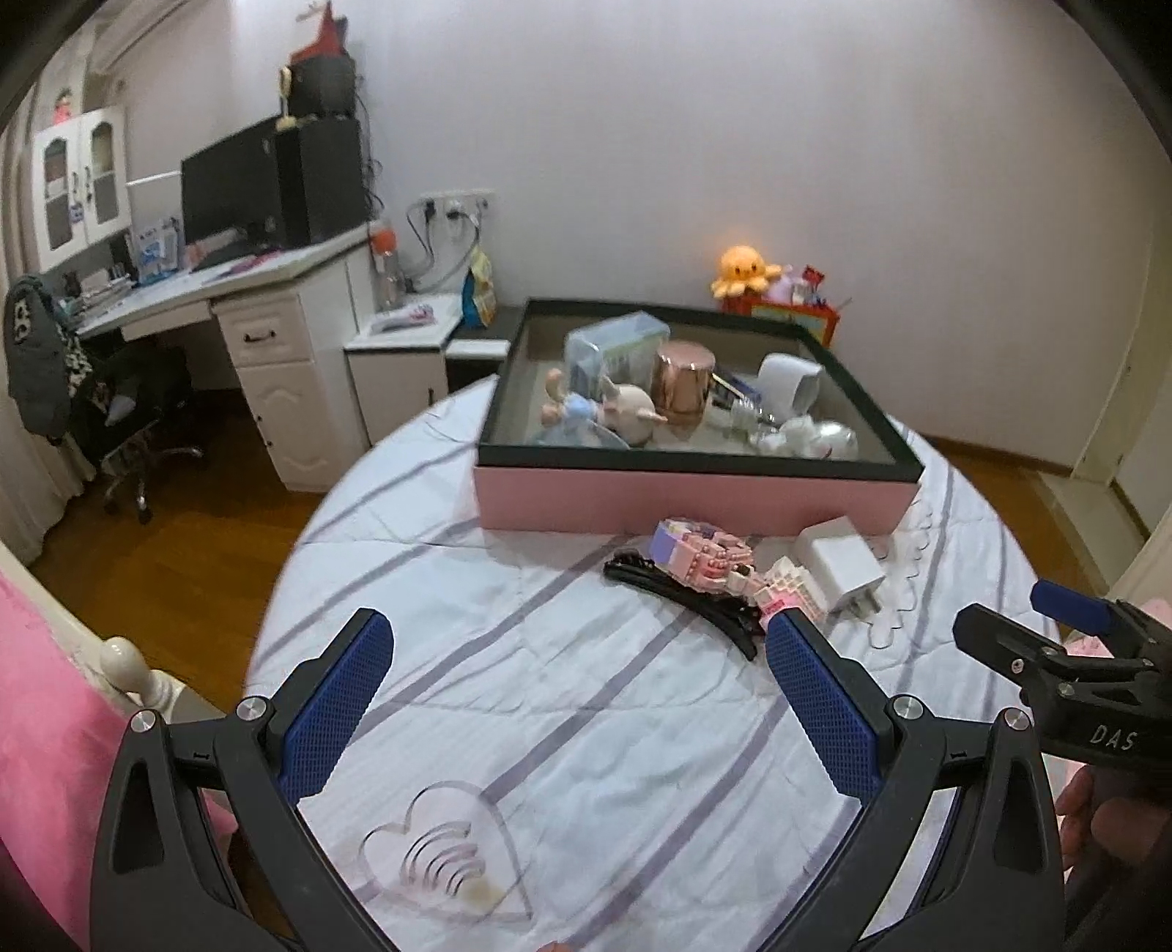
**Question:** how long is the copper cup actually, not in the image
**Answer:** 2.8 inches

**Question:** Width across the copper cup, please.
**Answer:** 1.7 inches

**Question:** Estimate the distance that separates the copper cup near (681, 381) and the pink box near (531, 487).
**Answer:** 5.9 inches

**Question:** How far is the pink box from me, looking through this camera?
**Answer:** 9.4 inches

